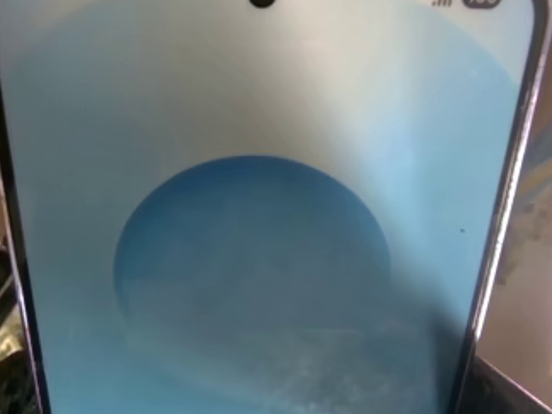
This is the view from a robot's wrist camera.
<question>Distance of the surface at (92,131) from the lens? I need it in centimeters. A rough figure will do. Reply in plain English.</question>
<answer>In camera coordinates, the surface at (92,131) has a depth of 7 cm.</answer>
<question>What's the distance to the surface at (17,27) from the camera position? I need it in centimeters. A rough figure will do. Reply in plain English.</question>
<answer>The depth of the surface at (17,27) is 7 cm.</answer>
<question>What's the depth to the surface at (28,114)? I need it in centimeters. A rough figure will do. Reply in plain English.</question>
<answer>The distance from the camera to the surface at (28,114) is 7 cm.</answer>
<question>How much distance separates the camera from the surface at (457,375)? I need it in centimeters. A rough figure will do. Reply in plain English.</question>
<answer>The surface at (457,375) is at a depth of 9 cm.</answer>
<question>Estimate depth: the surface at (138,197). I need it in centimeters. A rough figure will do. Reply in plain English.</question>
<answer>The surface at (138,197) appears at a camera distance of 8 cm.</answer>
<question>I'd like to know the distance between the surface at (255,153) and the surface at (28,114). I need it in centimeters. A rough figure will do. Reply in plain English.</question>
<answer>Measured in 3D, the distance from the surface at (255,153) to the surface at (28,114) is 3 cm.</answer>
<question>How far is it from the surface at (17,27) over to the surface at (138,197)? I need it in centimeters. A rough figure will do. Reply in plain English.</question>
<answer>The segment joining the surface at (17,27) and the surface at (138,197) has a length of 3 cm.</answer>
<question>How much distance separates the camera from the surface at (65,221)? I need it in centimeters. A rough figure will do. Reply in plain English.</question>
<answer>The scene depth at the surface at (65,221) is 8 cm.</answer>
